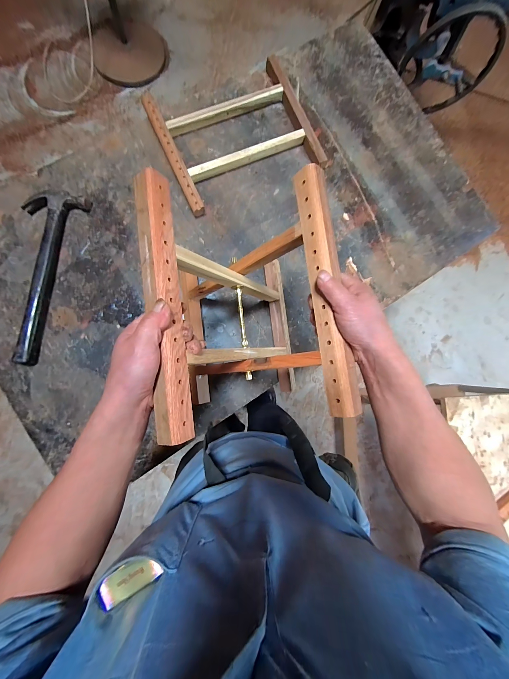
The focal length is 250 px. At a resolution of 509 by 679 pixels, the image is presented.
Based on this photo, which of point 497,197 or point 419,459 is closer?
point 419,459

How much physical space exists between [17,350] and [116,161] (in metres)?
0.506

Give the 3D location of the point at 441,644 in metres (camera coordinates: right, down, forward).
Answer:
(0.130, 0.212, 0.171)

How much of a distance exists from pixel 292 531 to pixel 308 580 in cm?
5.5

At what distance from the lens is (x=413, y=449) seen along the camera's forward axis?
293 mm

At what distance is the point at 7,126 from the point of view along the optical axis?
1.230 meters

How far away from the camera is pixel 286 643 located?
0.505 feet

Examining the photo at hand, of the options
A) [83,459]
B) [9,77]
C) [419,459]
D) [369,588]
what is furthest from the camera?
[9,77]

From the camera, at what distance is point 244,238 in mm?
638

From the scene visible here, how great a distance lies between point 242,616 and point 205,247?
0.640 m

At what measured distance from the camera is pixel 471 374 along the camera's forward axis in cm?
139.2

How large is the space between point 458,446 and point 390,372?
107mm

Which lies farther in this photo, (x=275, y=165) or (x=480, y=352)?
(x=480, y=352)

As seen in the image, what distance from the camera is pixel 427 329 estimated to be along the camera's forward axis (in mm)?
1394

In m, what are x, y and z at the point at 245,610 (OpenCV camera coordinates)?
(-0.006, 0.186, 0.169)

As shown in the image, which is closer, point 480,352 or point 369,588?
point 369,588

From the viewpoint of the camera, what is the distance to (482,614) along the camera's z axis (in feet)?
0.616

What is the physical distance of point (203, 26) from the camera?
4.614 feet

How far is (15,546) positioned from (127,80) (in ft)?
6.597

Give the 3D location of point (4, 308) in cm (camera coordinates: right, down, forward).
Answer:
(-57.3, -7.1, 56.6)

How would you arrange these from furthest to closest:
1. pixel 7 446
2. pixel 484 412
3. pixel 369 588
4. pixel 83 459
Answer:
1. pixel 7 446
2. pixel 484 412
3. pixel 83 459
4. pixel 369 588

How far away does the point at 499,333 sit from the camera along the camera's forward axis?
1.445 meters

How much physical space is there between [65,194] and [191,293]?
377 mm
